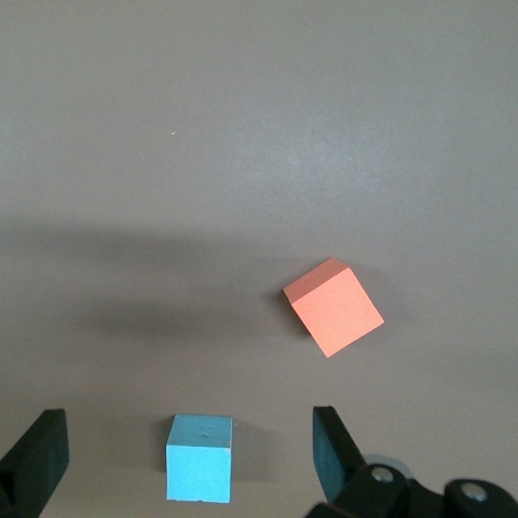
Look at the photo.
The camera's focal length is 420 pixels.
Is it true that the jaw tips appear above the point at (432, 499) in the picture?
Yes.

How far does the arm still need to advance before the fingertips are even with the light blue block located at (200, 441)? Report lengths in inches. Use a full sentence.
In the pointing direction, the distance still to close between the jaws and the light blue block located at (200, 441) is 8.8 inches.

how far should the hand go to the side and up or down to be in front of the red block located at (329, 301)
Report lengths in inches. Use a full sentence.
The alignment correction needed for the red block located at (329, 301) in the gripper's own frame is 4.3 inches to the right and 0.1 inches up.

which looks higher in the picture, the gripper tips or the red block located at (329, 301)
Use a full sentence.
The red block located at (329, 301) is higher in the picture.

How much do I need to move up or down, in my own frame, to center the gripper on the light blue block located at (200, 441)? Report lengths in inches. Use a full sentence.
Looking through the wrist camera, the vertical separation between the gripper's forward line and the light blue block located at (200, 441) is 5.6 inches down.

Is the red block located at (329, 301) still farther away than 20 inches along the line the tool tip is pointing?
No.

